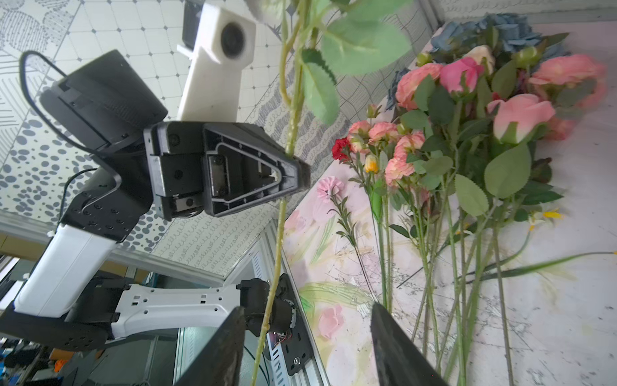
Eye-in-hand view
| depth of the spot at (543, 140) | 34 centimeters |
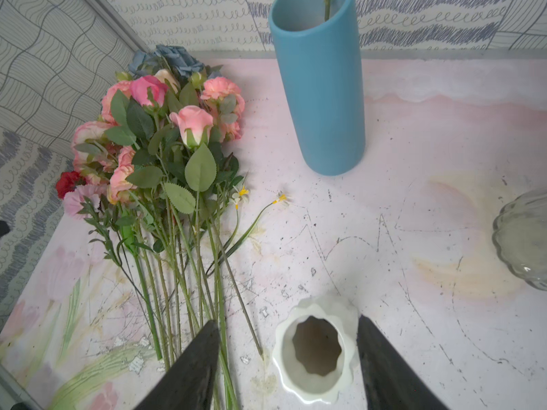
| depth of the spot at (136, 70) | 48 centimeters |
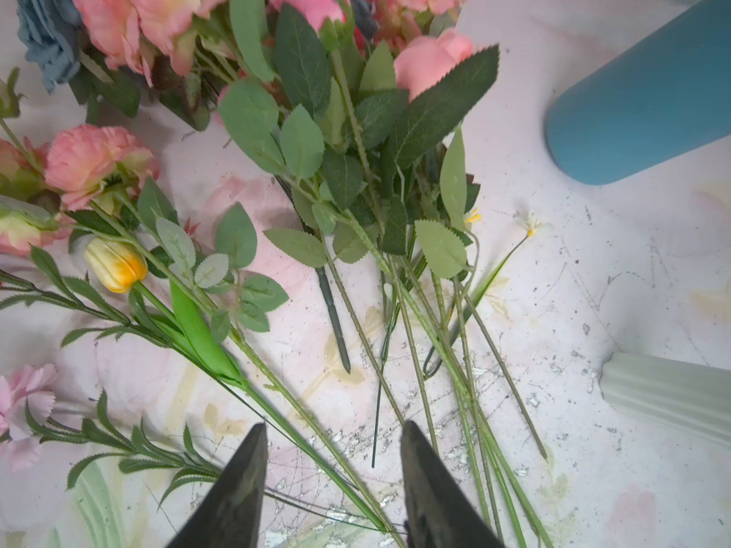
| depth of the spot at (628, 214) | 36 centimeters |
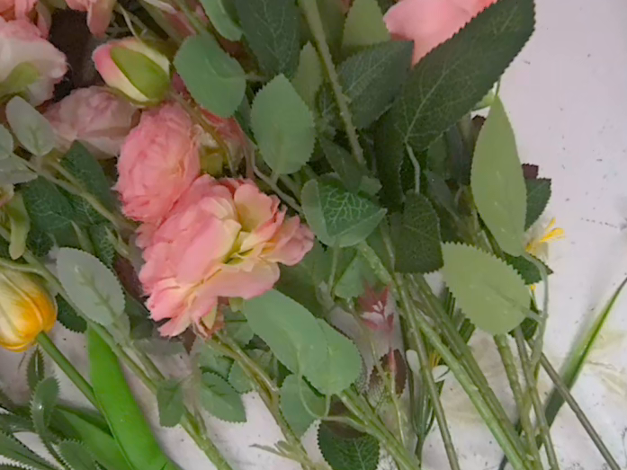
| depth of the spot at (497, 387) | 33 centimeters |
